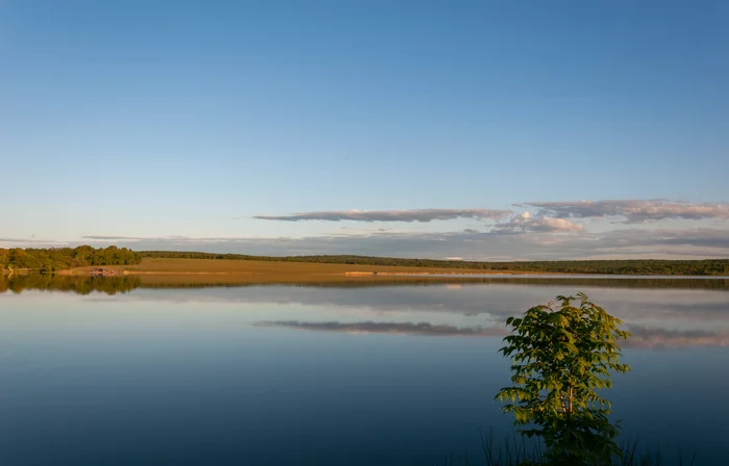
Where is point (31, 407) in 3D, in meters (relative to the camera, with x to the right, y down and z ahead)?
(-7.79, 4.08, 13.63)

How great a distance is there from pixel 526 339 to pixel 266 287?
62.3 m

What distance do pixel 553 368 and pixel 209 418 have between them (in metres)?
7.83

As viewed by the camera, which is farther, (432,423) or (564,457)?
(432,423)

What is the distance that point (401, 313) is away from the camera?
3644 cm

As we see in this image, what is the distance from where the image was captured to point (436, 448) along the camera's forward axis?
1126cm

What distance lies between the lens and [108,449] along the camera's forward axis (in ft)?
35.9

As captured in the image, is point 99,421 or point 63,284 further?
point 63,284

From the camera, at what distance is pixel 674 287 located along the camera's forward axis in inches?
2955

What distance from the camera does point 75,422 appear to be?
40.9 ft

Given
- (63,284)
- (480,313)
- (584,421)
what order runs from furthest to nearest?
(63,284) > (480,313) > (584,421)

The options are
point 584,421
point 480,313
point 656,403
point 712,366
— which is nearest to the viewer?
point 584,421

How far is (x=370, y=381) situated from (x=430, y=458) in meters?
6.16

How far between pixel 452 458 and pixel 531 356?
3355 mm

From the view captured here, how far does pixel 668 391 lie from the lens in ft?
52.0

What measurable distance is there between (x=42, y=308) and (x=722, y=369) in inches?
1503

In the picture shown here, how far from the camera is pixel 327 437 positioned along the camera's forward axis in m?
11.8

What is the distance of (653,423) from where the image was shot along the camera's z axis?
42.2 feet

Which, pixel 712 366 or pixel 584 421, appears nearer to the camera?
pixel 584 421

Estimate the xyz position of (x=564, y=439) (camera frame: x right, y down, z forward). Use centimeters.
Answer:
(273, 281, 792)

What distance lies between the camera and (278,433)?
473 inches

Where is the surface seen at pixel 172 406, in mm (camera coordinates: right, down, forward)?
(-4571, 4125, 13859)

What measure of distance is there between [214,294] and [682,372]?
41998mm
